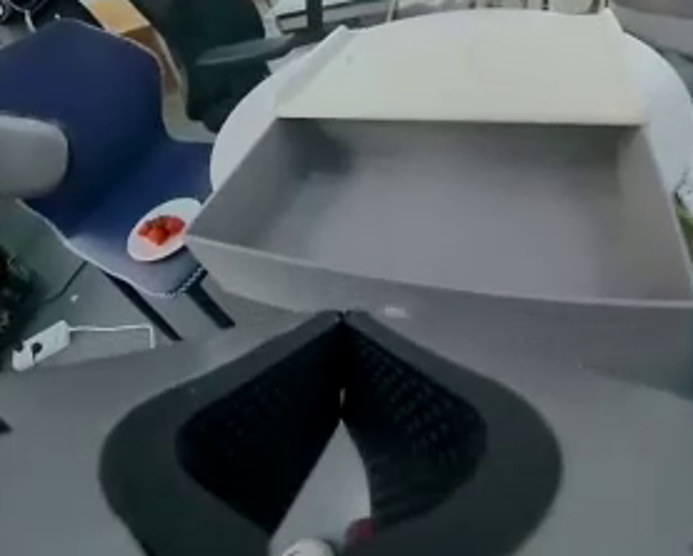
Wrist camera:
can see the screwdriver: No
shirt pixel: Not visible
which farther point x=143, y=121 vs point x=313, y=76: Point x=143, y=121
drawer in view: Yes
